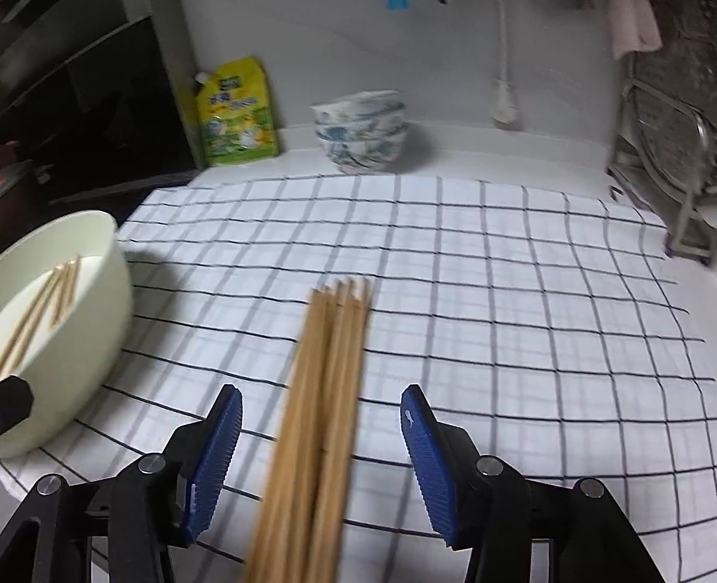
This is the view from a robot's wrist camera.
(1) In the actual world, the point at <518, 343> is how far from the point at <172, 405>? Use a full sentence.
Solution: The Euclidean distance from the point at <518, 343> to the point at <172, 405> measures 0.250 metres.
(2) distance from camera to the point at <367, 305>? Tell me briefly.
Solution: The point at <367, 305> is at a depth of 0.279 metres.
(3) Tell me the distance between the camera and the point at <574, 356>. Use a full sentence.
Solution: The distance from the camera to the point at <574, 356> is 0.226 metres.
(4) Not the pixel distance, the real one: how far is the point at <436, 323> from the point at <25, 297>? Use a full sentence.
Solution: The straight-line distance between the point at <436, 323> and the point at <25, 297> is 0.464 metres.
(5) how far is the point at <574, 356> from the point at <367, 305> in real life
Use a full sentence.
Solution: The point at <367, 305> and the point at <574, 356> sit about 0.163 metres from each other.
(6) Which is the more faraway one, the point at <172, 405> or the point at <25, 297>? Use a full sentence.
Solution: Between the point at <25, 297> and the point at <172, 405>, the one that lies farther from the camera is the point at <25, 297>.
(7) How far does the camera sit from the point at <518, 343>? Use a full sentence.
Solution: Along the camera's viewing axis, the point at <518, 343> is 0.241 metres out.
